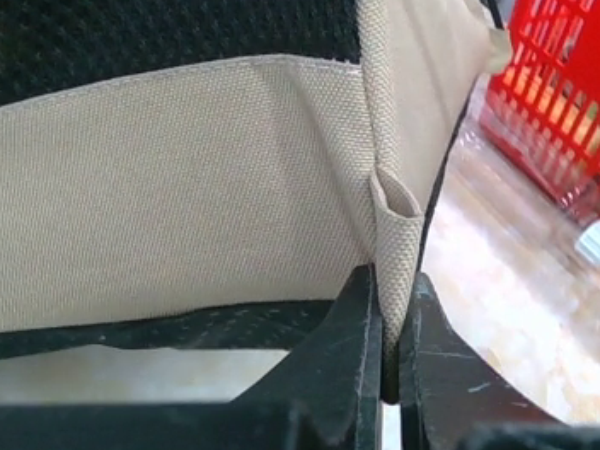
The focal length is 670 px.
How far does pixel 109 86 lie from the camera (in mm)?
167

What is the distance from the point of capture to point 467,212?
55.5cm

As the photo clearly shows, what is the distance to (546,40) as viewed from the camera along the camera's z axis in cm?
53.4

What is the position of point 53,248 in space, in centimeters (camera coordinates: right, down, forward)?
(-6.3, 0.6, 18.1)

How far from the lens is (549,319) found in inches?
19.18

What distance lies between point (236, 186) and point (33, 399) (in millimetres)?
260

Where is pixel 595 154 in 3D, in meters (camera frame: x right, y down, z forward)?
(0.246, -0.059, 0.527)

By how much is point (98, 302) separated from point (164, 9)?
0.077m

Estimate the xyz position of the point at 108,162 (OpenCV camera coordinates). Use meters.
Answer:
(-0.047, -0.015, 0.170)

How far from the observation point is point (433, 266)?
501mm

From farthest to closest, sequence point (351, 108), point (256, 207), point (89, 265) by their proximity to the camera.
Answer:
point (89, 265) > point (256, 207) > point (351, 108)

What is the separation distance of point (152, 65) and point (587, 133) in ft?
1.500

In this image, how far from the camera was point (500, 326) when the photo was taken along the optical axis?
0.471 m

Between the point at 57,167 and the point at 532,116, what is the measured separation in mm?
487

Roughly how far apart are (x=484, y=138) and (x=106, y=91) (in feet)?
1.717

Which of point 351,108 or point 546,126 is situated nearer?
point 351,108

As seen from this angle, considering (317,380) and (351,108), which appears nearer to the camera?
(317,380)

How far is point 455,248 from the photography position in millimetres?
522

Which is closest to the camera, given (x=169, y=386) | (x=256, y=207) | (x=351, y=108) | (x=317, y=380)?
(x=317, y=380)

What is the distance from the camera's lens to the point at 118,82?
16.6 centimetres

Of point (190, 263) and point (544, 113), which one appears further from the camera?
point (544, 113)

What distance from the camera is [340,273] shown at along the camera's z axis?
14.8cm
